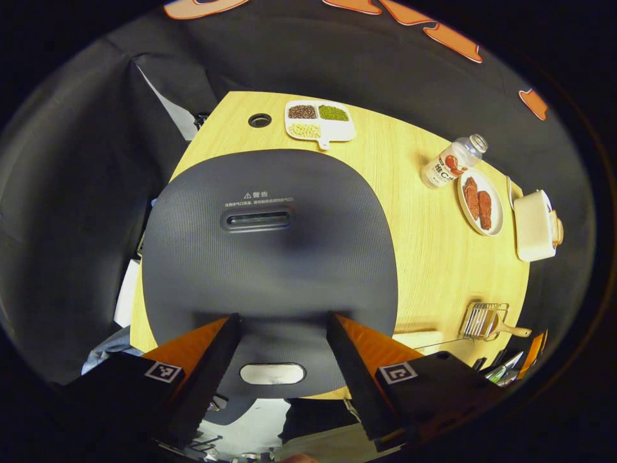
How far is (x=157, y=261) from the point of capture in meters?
0.137

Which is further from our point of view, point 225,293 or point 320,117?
point 320,117

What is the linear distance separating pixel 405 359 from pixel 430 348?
1.280ft

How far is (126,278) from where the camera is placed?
2.049ft

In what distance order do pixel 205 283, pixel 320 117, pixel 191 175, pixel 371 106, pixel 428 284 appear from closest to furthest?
pixel 205 283
pixel 191 175
pixel 428 284
pixel 320 117
pixel 371 106

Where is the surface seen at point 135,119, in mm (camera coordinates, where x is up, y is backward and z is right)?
(520, -474, -662)

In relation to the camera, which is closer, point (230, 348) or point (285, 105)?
point (230, 348)

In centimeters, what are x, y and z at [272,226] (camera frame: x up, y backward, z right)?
(0.5, -15.6, -2.7)

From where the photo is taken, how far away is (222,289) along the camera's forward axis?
0.139 metres

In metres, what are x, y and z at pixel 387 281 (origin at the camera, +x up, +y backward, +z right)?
(-0.046, -0.157, 0.067)

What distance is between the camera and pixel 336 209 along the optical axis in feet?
0.545

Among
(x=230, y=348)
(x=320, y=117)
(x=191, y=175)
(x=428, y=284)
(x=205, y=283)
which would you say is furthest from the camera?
(x=320, y=117)

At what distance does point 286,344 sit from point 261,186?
0.145m

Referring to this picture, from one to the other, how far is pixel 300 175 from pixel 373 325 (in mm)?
156

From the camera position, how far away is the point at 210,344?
0.096 m

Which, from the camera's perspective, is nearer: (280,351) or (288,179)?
(280,351)

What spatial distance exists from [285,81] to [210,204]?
57.1 centimetres

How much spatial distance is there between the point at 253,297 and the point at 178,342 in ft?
0.219

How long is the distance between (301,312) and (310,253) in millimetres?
51

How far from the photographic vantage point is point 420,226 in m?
0.396

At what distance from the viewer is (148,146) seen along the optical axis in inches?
25.10

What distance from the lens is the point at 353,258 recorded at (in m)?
0.158

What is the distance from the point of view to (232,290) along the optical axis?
0.140 meters
